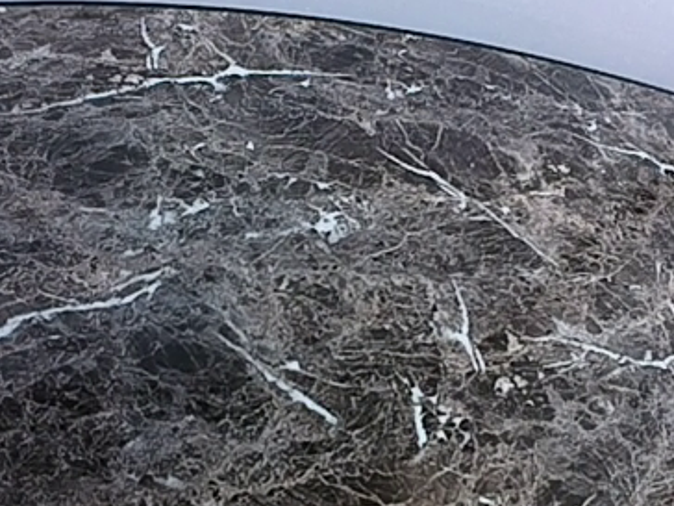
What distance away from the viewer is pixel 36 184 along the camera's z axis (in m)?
0.379

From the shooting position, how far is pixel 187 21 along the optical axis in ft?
1.705

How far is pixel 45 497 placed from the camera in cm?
27.7

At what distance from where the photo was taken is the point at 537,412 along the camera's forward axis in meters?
0.402

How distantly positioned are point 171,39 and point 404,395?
341mm

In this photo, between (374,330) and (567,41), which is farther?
(567,41)

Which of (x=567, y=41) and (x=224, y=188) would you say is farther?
(x=567, y=41)

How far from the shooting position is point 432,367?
39.5cm

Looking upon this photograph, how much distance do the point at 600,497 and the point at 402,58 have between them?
418 millimetres

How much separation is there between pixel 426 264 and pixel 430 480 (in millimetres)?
156

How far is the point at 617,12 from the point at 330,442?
2.022 feet

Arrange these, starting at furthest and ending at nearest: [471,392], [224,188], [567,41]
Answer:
[567,41] → [224,188] → [471,392]

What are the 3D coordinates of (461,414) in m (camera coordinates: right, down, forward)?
(0.078, 0.100, 0.383)

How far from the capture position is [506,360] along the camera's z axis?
41.9 cm

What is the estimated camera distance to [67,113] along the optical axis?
420 mm

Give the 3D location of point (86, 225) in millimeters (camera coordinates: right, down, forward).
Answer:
(-155, -19, 374)

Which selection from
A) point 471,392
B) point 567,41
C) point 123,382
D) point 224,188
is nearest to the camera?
point 123,382

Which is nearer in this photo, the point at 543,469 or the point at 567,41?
the point at 543,469

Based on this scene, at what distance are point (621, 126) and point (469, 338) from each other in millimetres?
393

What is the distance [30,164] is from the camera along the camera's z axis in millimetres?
387

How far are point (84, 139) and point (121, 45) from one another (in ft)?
0.364

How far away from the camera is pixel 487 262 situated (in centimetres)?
46.5

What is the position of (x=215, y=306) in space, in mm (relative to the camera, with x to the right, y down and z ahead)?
(-72, 31, 371)
